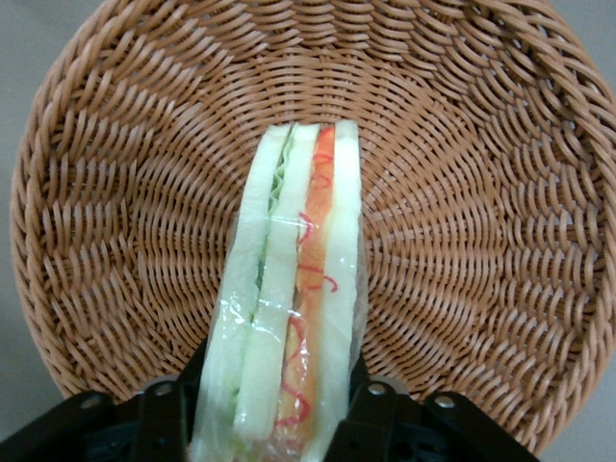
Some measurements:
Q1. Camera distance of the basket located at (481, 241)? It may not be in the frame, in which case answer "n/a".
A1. ~20.7 centimetres

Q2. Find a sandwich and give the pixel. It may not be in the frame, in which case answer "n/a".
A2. (293, 288)

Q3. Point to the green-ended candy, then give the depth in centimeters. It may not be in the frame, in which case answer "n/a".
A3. n/a

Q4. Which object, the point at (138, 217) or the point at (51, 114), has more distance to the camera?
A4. the point at (138, 217)

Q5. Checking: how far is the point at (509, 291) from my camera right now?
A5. ~20.9 centimetres

